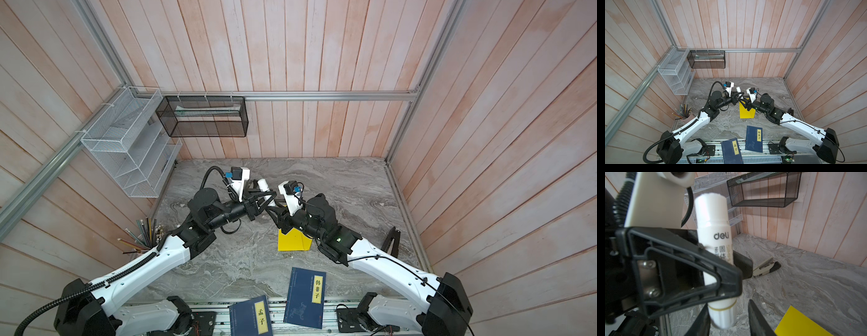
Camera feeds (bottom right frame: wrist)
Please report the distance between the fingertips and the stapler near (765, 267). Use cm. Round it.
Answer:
40 cm
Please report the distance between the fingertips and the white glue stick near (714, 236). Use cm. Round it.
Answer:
7 cm
